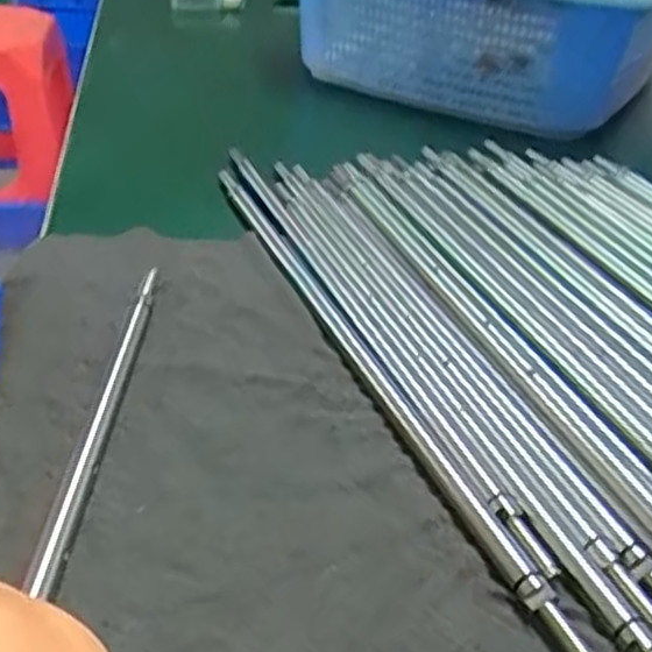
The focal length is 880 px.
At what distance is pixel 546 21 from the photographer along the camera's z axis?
41.7 centimetres

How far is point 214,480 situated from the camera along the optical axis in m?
0.23

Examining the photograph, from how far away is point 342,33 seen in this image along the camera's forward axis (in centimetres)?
48.9

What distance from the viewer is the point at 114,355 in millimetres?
274

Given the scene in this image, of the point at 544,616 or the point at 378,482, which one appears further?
the point at 378,482

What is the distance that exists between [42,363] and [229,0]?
1.427 ft

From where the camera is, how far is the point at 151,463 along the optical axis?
0.24m

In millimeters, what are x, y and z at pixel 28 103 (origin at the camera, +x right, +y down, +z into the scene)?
(-447, -335, 1331)

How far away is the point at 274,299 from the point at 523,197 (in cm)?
21.5

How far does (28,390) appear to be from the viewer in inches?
10.28

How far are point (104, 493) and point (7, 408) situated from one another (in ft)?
0.15

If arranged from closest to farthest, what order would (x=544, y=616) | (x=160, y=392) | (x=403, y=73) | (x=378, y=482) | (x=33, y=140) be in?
(x=544, y=616) → (x=378, y=482) → (x=160, y=392) → (x=403, y=73) → (x=33, y=140)

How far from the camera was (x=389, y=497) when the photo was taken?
0.24 m

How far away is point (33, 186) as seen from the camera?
136.0 centimetres

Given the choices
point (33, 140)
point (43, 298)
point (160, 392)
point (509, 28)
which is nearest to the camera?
point (160, 392)

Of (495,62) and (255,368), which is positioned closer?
(255,368)

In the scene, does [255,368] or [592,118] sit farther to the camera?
[592,118]

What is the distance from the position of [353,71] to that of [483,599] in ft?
1.15

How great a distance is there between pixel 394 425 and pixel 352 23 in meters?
0.30

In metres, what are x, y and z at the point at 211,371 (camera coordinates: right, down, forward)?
(-0.036, 0.014, 0.275)

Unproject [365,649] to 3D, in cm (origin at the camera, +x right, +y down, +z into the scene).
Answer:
(0.9, 7.1, 19.5)

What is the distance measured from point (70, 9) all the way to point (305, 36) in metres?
1.35

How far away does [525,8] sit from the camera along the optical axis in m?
0.42
